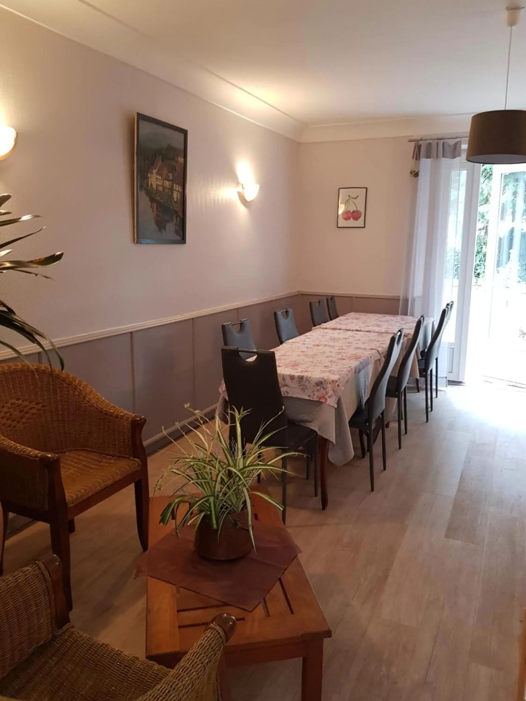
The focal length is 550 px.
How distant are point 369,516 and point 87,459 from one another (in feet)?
4.91

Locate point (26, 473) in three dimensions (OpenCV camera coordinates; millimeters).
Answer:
(-906, 473, 2107)

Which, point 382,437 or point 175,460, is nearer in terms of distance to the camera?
point 175,460

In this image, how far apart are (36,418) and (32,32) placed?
6.05 feet

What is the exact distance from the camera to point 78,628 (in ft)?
6.80

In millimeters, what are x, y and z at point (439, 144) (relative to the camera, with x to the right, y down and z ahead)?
(1661, -1941, 5172)

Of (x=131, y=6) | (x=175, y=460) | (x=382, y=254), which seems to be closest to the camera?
(x=175, y=460)

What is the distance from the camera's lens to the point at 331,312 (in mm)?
5574

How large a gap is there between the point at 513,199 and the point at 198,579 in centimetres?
513

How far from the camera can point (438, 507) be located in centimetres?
306

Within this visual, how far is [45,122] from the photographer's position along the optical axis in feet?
9.04

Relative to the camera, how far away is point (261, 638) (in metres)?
1.45

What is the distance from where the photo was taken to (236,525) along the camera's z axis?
1.71m

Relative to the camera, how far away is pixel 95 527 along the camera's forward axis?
2812mm

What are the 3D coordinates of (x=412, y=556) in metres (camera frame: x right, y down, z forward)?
(0.70, 0.97, 2.58)

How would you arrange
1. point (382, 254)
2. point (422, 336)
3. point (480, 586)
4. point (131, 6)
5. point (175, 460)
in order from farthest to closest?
point (382, 254), point (422, 336), point (131, 6), point (480, 586), point (175, 460)

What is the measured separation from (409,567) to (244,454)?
1.06 m

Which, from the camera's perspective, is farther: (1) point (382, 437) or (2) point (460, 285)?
(2) point (460, 285)

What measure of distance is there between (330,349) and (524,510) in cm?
146

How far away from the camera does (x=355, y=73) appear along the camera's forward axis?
3.89m

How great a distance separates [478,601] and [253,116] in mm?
4085

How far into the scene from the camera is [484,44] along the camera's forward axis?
328cm

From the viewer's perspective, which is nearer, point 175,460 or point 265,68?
point 175,460
